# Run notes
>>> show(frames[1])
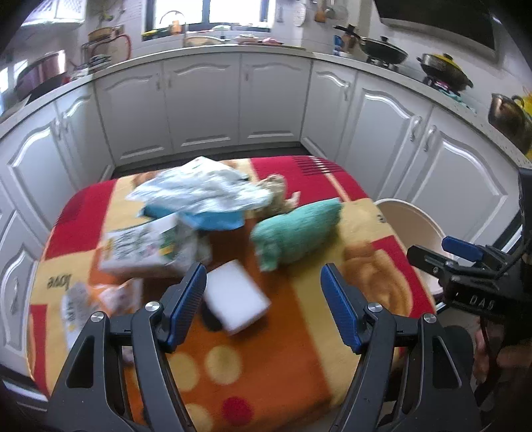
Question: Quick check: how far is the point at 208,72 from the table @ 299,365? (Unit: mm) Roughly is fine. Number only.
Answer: 1282

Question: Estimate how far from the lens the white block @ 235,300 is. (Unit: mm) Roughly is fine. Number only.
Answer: 155

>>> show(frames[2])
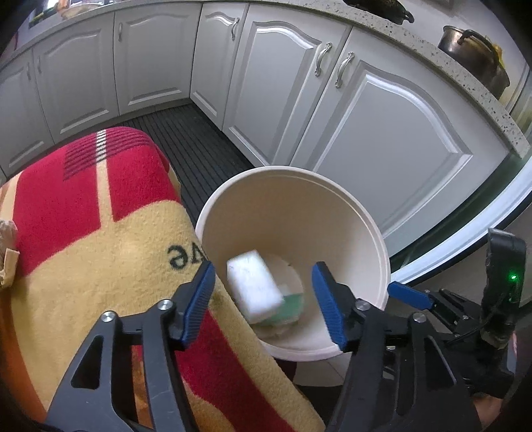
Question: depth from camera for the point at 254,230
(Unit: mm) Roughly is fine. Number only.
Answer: 382

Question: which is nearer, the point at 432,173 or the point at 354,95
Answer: point at 432,173

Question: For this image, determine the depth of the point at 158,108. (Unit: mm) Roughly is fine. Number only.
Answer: 1000

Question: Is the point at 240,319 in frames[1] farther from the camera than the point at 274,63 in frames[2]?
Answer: Nope.

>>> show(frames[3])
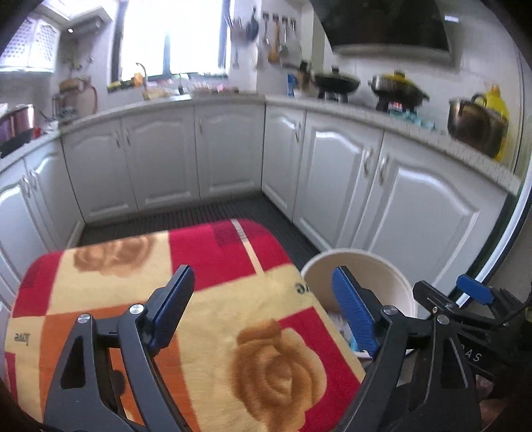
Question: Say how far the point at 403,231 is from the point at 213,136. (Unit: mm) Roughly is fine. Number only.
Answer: 1132

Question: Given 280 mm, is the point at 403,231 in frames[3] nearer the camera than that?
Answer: Nope.

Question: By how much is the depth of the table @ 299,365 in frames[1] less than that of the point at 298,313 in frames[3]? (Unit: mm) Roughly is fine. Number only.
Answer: 94

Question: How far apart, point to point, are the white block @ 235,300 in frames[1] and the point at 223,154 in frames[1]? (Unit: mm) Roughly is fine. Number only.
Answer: 1324

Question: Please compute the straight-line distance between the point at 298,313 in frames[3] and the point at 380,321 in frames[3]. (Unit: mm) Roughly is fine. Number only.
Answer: 191

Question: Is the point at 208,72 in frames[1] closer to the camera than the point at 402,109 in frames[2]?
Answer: Nope.

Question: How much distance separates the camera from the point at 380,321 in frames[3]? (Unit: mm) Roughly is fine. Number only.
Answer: 67

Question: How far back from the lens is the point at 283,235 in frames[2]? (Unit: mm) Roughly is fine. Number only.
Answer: 416

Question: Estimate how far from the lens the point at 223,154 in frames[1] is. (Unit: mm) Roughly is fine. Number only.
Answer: 1352

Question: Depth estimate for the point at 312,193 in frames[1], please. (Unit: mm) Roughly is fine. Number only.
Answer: 313

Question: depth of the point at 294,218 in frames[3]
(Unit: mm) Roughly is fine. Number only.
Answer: 1180

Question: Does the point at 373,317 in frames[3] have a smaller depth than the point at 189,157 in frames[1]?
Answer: Yep.

